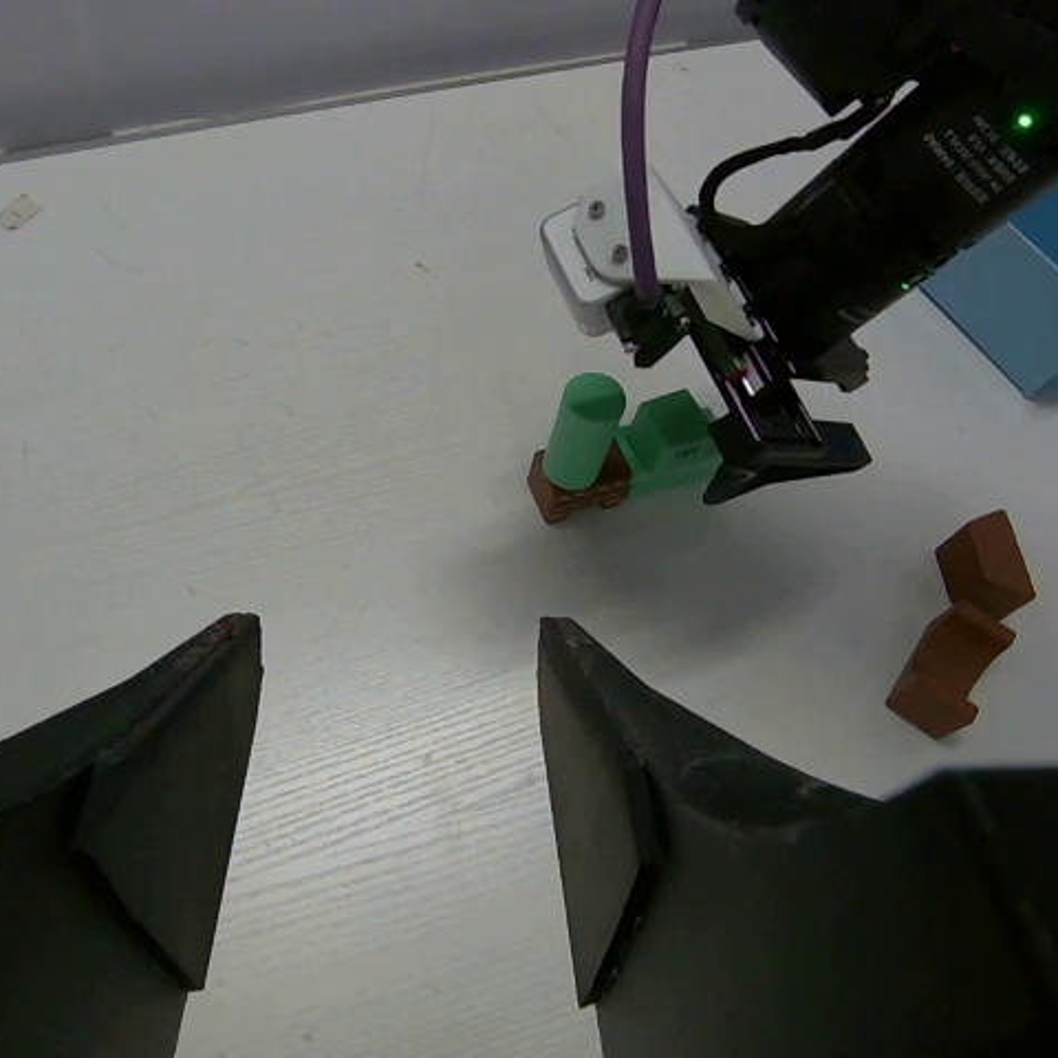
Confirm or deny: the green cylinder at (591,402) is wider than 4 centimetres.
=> No
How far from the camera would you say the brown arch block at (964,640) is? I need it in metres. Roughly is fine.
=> 0.42 metres
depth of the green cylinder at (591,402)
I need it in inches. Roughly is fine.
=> 16 inches
